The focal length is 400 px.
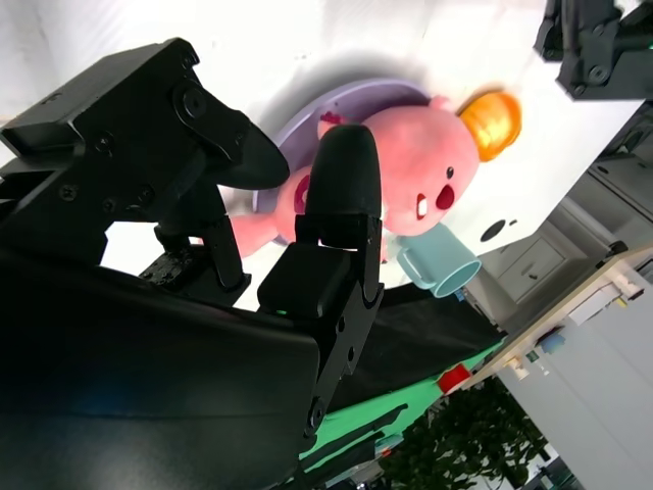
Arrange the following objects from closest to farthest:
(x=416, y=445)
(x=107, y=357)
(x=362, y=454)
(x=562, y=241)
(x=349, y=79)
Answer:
1. (x=107, y=357)
2. (x=349, y=79)
3. (x=362, y=454)
4. (x=562, y=241)
5. (x=416, y=445)

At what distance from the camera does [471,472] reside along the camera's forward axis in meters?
4.708

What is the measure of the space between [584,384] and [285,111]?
2.723m

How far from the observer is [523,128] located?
524 millimetres

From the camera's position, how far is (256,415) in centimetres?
7.4

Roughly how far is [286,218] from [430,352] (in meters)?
0.846

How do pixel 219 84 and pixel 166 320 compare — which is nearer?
pixel 166 320

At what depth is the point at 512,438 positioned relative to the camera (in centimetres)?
451.4

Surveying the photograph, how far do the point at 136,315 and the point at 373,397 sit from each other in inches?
37.26

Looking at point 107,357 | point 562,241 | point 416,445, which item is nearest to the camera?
point 107,357

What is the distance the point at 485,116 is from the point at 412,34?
0.135 meters

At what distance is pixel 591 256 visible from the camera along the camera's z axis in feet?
6.926

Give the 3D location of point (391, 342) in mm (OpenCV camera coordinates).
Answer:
(158, 241, 1027)

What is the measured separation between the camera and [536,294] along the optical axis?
220.6 centimetres

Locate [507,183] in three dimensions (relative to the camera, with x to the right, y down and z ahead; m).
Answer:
(0.281, -0.102, 0.631)

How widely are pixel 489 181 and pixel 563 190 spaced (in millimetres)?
319

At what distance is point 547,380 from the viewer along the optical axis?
250.1 cm

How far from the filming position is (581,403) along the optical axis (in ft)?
7.823

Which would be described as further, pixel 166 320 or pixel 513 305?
pixel 513 305

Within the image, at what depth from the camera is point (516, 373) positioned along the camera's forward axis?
255.5 cm

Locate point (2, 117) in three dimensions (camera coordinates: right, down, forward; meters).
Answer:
(-0.176, -0.070, 0.214)

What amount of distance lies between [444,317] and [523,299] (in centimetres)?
133.5

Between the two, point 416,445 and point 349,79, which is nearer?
point 349,79
